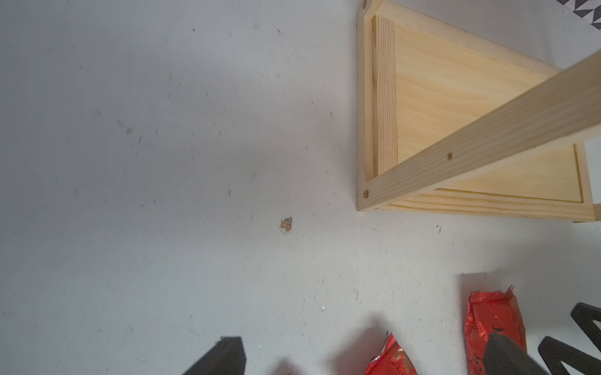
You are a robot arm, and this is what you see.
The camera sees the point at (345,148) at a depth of 23.4 centimetres.
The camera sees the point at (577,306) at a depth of 19.6 centimetres.
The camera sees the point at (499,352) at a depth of 7.0 centimetres.
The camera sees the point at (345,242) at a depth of 22.0 centimetres.
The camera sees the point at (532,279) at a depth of 25.6 centimetres.
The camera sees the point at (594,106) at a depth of 6.3 centimetres.
